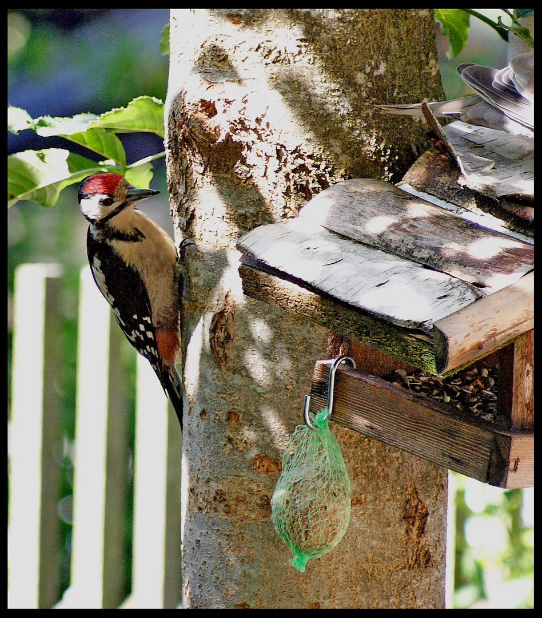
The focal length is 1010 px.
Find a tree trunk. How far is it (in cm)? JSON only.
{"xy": [265, 355], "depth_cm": 87.7}
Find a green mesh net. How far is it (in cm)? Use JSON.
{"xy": [311, 493], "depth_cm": 80.9}
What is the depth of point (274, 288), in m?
0.782
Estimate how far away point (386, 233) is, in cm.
77.3
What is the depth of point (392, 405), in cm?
77.3
